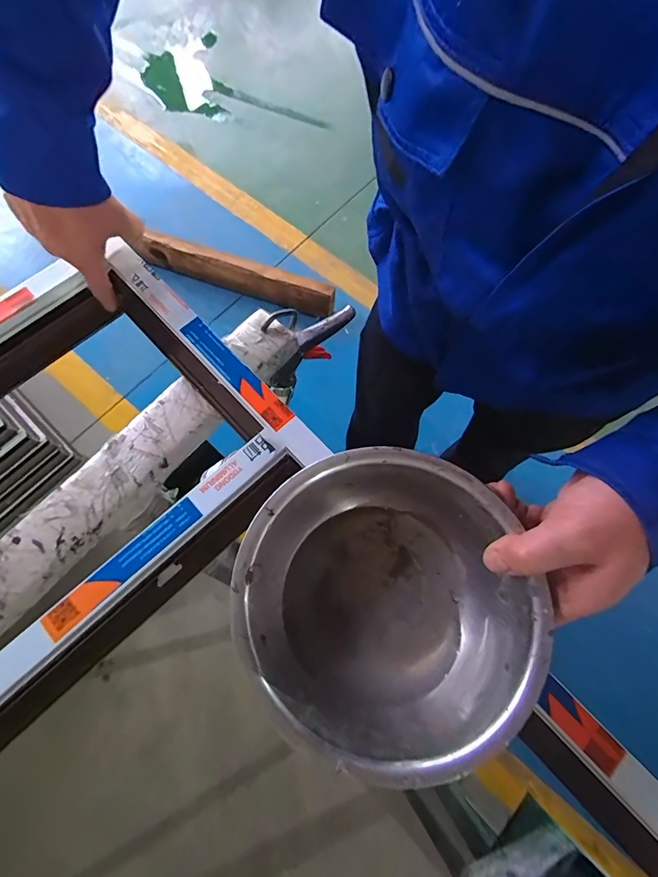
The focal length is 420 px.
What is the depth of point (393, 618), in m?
0.252
